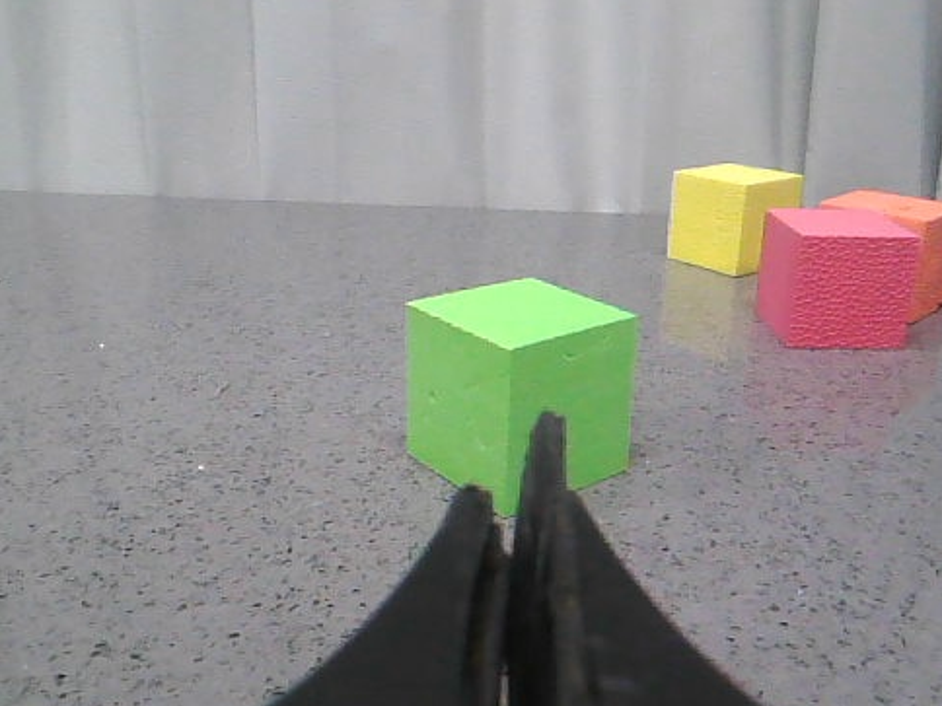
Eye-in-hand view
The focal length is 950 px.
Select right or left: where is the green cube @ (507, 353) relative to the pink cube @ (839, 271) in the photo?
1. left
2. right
1
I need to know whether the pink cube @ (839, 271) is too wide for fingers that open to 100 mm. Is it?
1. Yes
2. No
2
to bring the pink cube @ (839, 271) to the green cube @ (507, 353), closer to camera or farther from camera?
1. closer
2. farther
1
